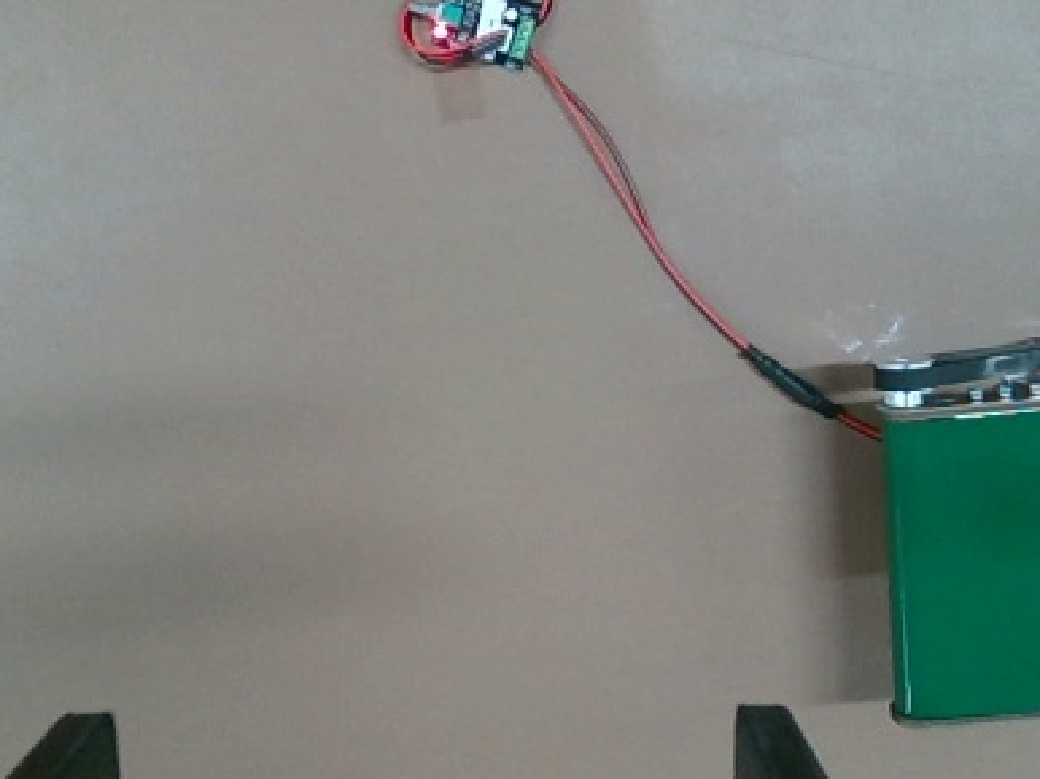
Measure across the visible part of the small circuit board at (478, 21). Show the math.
Actual span ≈ 5.0 cm
Opposite edges: (437, 7), (531, 39)
Span in the image = sqrt((531 - 437)^2 + (39 - 7)^2) = 99 px
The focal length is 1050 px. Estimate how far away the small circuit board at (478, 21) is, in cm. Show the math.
Distance = focal length * actual span / span in the image = 1050 * 5.0 / 99 = 53.0 cm
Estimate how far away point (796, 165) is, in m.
0.542
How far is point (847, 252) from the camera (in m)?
0.546
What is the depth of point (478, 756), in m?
0.580
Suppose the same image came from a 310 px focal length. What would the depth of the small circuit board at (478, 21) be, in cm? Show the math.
Distance = focal length * actual span / span in the image = 310 * 5.0 / 99 = 15.7 cm
